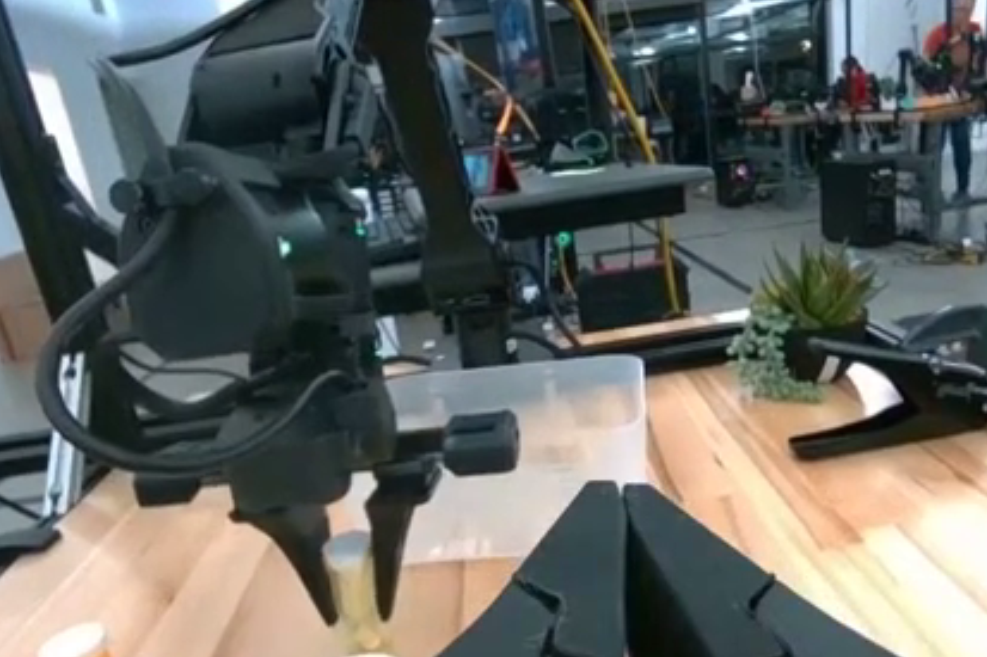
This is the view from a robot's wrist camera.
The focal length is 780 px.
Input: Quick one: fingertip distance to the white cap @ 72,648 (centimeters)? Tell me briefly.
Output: That's about 33.0 cm.
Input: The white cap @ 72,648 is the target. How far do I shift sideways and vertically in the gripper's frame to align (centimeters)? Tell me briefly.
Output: Move 22.1 cm to the left and 17.2 cm down.
